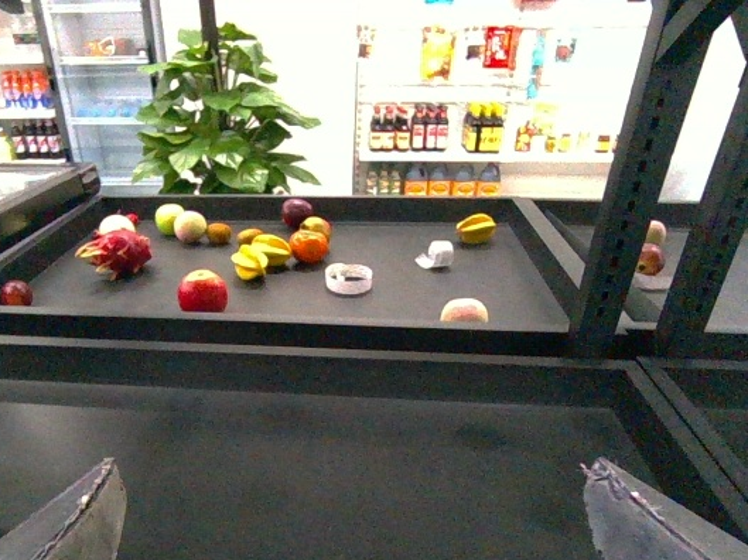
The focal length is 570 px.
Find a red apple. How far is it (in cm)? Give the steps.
Position in the image: (202, 289)
Edge pixels: (178, 290), (226, 290)
Size in pixels = 226 - 178 = 48 px
Physical size ≈ 8.9 cm
Distance from the camera = focal length · physical size / size in pixels = 570 · 8.9 / 48 = 105.7 cm
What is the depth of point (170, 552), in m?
0.603
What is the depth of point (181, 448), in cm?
74.4
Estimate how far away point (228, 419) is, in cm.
79.4
